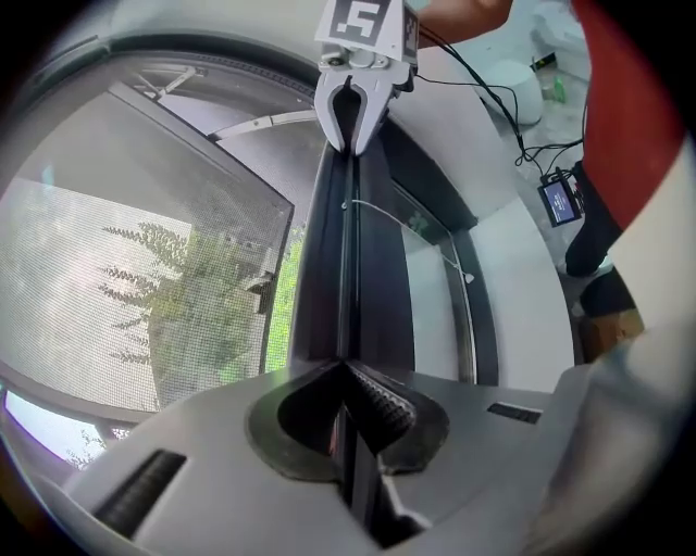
farther item, point (307, 310) vs point (269, 218) ... Point (269, 218)
camera distance difference point (483, 283) vs point (442, 161) ... 129 millimeters
farthest of point (255, 196) and point (358, 230) ... Point (255, 196)
viewer distance to point (440, 299) ... 627 millimeters
